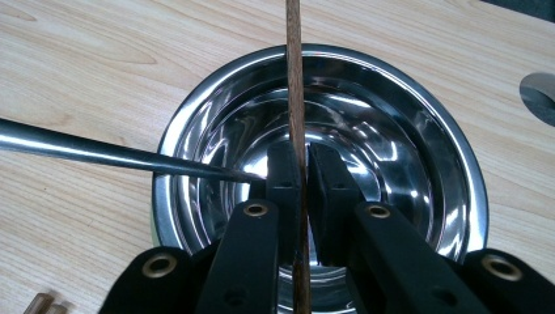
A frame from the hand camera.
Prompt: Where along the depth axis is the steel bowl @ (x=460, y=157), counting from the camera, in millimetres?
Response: Around 125 millimetres.

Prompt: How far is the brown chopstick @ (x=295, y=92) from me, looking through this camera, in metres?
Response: Around 0.113 metres.

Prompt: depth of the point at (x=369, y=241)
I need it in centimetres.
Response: Around 6.3 centimetres.

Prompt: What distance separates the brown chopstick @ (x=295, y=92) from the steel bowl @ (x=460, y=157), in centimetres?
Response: Around 7.9 centimetres.

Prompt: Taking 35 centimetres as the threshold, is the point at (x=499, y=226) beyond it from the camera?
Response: No.

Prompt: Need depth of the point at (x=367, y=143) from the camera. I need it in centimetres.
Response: Around 15.9 centimetres.

